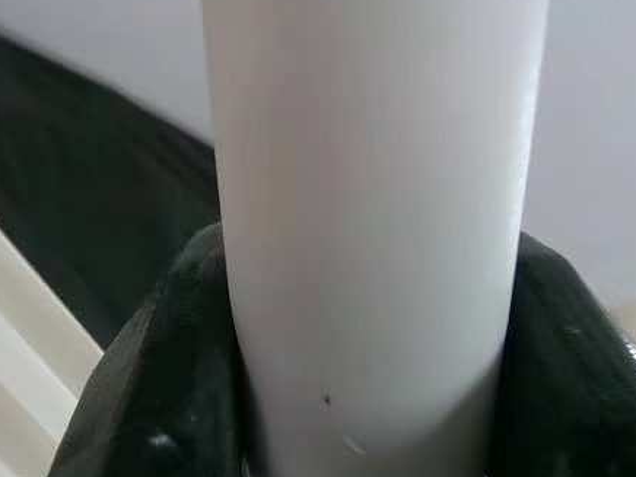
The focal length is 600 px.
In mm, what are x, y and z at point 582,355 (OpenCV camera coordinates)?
(27, 12, 62)

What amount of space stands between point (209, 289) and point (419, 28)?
0.121 feet

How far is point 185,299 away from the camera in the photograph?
0.067 meters

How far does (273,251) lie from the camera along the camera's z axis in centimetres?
6.1

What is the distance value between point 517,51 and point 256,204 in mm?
30

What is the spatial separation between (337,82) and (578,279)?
0.039 meters

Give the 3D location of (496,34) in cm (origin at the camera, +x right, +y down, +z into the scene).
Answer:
(1.7, -1.9, 5.6)

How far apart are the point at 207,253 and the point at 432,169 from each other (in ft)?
0.103

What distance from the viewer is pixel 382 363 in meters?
0.062

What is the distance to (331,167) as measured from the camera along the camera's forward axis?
0.187ft

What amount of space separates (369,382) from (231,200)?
24mm

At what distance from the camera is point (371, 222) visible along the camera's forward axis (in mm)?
58

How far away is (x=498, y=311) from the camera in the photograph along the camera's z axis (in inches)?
2.56

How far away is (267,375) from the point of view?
0.067 m

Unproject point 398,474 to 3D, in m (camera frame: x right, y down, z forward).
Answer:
(0.009, 0.026, 0.068)

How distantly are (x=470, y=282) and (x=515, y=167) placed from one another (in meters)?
0.013

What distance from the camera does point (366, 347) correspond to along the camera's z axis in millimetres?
61

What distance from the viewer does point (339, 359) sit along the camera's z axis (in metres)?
0.062
